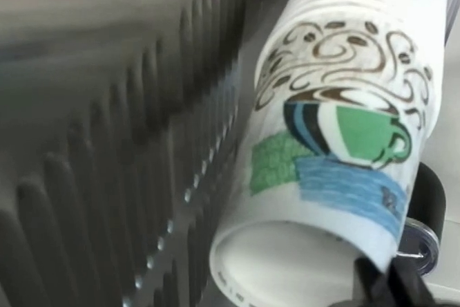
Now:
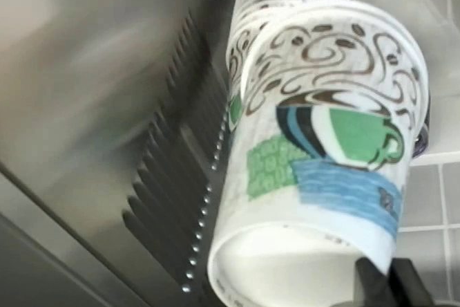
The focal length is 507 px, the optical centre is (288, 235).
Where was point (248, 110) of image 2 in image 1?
moved
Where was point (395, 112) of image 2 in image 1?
moved
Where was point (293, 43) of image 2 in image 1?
moved
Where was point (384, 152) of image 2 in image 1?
moved
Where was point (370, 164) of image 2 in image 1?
moved
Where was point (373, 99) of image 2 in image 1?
moved
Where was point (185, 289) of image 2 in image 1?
out of view
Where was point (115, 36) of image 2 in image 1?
out of view
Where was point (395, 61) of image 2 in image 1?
moved
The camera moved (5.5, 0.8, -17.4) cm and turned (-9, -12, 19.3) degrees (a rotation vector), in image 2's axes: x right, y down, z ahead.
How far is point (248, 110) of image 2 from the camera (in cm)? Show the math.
Same point in image 1: it moved, so can't triangulate
Depth by eye ≈ 19.7 cm
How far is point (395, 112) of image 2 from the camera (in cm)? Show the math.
Same point in image 1: it moved, so can't triangulate
Depth by eye ≈ 19.0 cm
